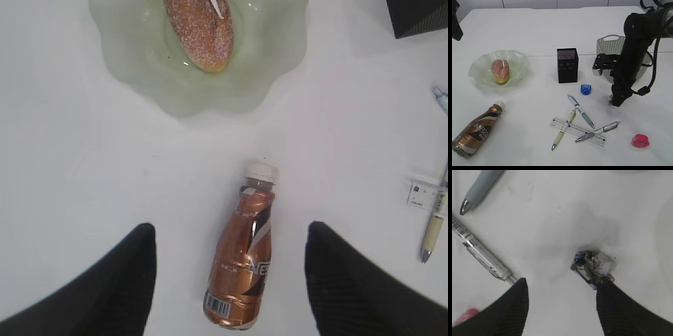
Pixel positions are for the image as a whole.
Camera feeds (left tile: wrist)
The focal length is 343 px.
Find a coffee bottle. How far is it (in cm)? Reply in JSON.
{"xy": [241, 262], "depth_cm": 33.5}
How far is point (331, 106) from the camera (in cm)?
39.6
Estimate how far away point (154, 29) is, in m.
0.392
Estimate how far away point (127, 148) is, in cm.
39.1
